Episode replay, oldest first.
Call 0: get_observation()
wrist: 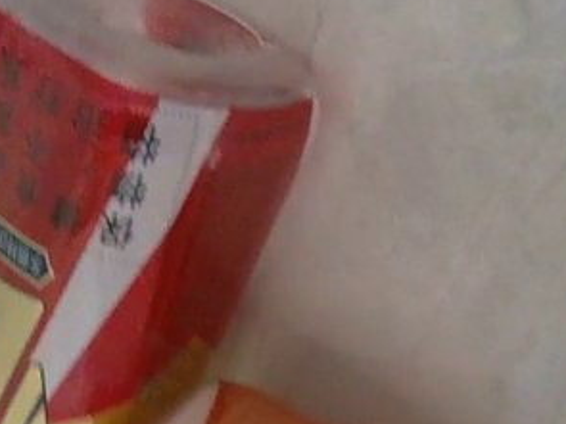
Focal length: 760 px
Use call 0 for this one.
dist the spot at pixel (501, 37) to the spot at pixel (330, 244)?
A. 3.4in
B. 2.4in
B
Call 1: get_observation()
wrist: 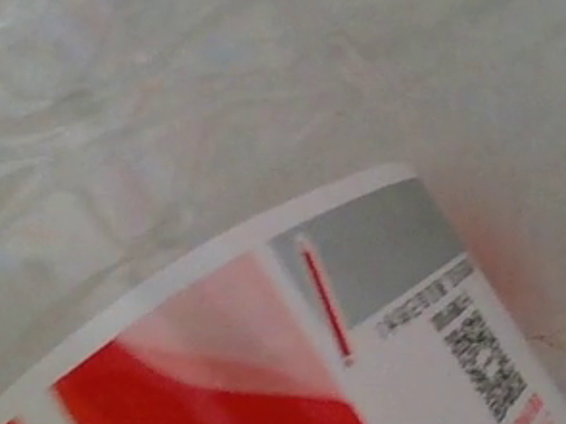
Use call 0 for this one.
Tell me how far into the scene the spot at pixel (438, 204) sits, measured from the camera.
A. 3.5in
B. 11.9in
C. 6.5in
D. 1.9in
C
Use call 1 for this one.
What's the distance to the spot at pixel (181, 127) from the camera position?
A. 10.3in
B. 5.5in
B
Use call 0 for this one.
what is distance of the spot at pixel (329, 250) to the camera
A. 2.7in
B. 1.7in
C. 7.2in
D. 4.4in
C
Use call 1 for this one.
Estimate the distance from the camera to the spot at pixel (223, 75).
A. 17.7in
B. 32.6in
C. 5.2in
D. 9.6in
C
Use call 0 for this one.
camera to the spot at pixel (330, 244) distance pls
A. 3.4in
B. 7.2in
B
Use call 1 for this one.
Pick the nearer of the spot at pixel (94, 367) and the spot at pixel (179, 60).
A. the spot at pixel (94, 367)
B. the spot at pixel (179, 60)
A
